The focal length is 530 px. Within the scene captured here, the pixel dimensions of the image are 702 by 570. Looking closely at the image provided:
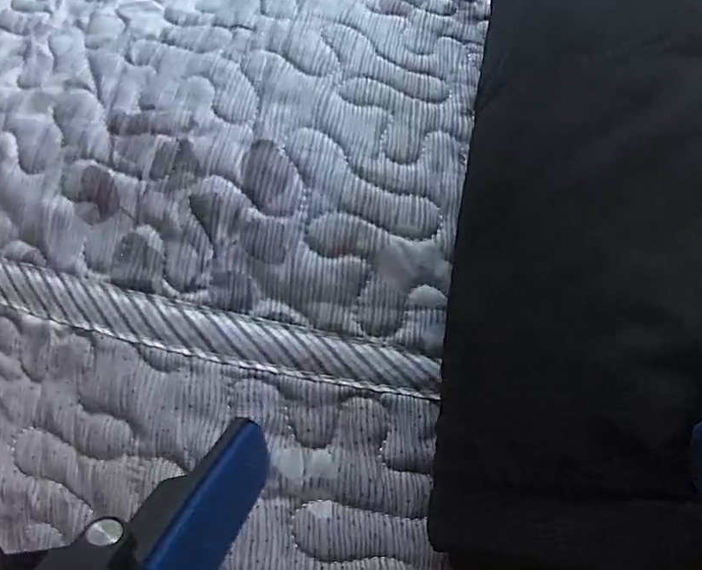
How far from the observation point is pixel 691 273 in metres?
0.11

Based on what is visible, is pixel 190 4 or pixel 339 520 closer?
pixel 339 520

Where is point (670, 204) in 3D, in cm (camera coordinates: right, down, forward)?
(8.3, -2.1, 11.8)

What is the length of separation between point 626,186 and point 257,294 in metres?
0.12

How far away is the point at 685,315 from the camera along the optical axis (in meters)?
0.11

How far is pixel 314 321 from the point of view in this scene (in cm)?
17.6

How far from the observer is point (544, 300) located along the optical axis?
125 millimetres

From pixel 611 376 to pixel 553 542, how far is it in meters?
0.04

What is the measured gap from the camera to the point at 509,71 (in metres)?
0.17

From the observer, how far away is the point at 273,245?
7.06 inches

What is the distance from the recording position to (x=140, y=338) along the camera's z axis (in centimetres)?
16.8

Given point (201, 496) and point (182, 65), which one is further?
point (182, 65)

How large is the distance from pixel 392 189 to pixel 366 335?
0.06 metres

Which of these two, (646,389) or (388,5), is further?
(388,5)

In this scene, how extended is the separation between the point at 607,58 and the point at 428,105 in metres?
0.08

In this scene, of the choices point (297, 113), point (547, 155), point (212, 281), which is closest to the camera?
point (547, 155)

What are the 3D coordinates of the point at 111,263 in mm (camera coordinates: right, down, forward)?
(-86, -7, 174)

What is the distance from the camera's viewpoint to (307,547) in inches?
5.74

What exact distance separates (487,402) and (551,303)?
2.9 centimetres

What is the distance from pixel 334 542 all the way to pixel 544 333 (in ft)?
0.29

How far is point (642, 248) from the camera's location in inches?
4.60

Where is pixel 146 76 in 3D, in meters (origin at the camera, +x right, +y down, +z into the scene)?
(-0.091, -0.084, 0.200)

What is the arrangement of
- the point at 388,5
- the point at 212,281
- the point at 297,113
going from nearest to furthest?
1. the point at 212,281
2. the point at 297,113
3. the point at 388,5
